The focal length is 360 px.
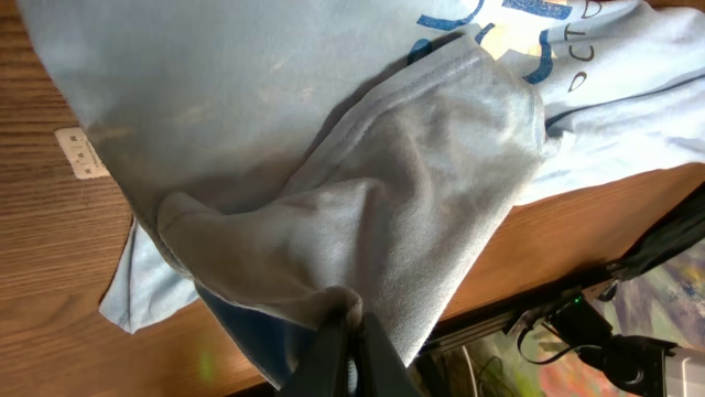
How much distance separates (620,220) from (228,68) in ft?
1.786

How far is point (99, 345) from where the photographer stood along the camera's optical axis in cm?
24.3

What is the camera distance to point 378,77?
0.194 meters

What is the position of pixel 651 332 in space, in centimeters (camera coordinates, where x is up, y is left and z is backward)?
(-35.7, -80.1, -95.2)

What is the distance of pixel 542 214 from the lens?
1.244 ft

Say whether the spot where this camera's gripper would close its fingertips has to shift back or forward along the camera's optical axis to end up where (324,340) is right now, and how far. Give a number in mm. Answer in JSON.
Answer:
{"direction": "back", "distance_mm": 22}

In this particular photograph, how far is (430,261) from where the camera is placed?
0.629 ft

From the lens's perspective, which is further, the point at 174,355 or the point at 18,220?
the point at 174,355

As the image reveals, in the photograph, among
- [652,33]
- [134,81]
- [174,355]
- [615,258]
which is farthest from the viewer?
[615,258]

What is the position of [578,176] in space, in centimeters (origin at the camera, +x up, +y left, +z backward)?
(2.2, -22.2, -35.0)

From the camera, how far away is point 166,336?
26.6 centimetres

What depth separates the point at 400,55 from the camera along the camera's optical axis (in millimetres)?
190

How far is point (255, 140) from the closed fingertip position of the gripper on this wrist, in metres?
0.120

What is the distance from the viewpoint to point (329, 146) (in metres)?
0.201

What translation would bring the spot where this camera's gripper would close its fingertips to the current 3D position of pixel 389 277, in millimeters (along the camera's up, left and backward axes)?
(-6, -19, -90)

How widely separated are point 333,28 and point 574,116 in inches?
8.52

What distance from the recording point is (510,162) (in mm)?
244

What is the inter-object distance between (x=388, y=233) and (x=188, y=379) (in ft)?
0.816

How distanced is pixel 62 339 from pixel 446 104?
0.282 meters

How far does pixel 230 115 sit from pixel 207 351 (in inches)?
8.68

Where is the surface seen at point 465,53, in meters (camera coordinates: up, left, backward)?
(0.081, -0.062, -0.198)

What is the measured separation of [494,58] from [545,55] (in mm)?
49

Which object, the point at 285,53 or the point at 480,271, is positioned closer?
the point at 285,53

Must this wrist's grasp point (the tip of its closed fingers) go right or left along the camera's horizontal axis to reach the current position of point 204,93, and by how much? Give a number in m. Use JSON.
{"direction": "left", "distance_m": 0.065}

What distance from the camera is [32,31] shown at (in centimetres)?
12.1

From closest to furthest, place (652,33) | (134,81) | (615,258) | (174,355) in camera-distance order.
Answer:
1. (134,81)
2. (652,33)
3. (174,355)
4. (615,258)

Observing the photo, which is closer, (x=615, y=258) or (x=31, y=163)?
(x=31, y=163)
